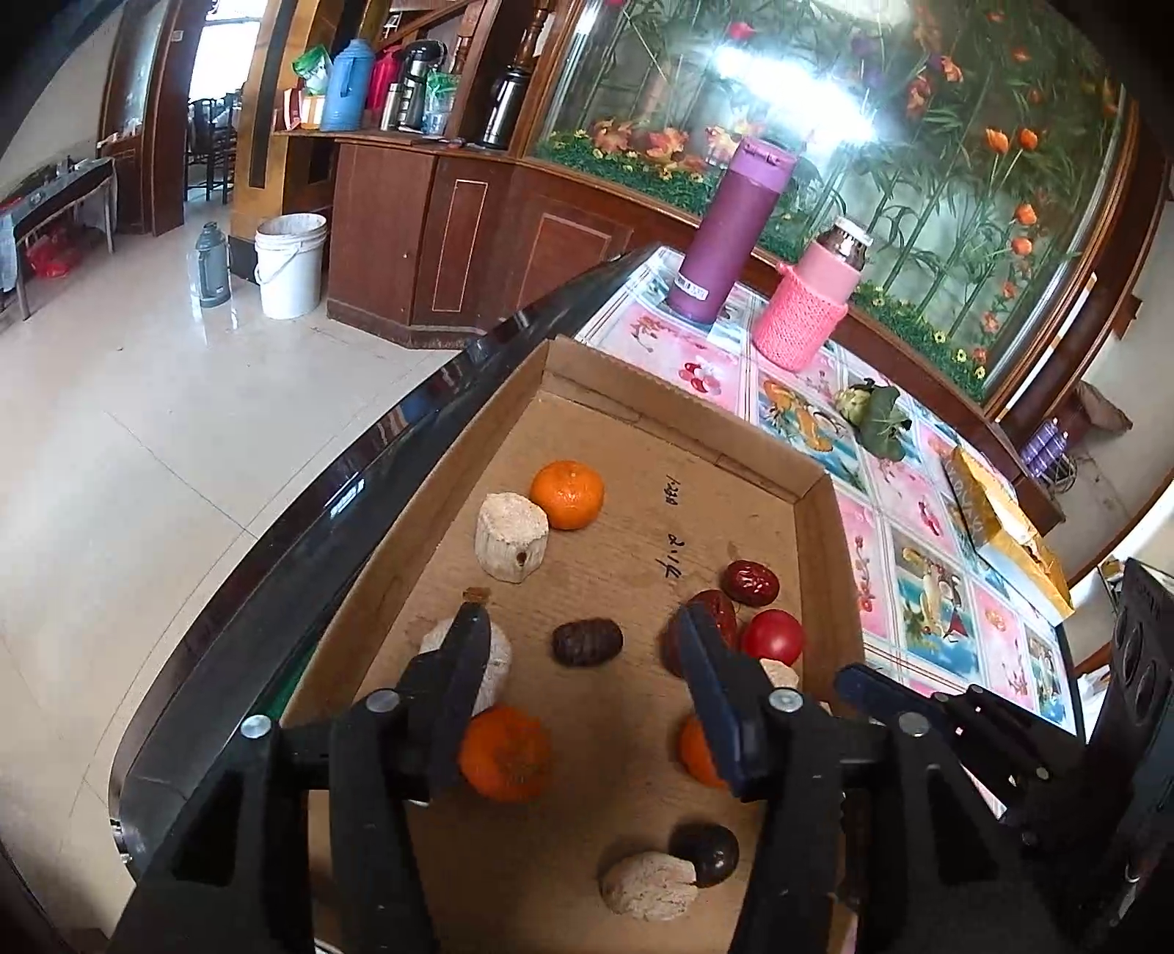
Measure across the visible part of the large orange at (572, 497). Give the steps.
Real size ≈ 3.2 cm
Opposite edges: (548, 464), (590, 521)
Size in pixels = √((590 - 548)² + (521 - 464)²) = 71 px
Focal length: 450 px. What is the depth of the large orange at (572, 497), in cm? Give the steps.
Distance from the camera = focal length × real size / size in pixels = 450 × 3.2 / 71 = 20.3 cm
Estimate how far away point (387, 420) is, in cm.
23.9
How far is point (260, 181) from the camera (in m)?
1.172
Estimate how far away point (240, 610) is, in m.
0.139
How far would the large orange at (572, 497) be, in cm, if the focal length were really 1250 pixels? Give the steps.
Distance from the camera = focal length × real size / size in pixels = 1250 × 3.2 / 71 = 56.3 cm
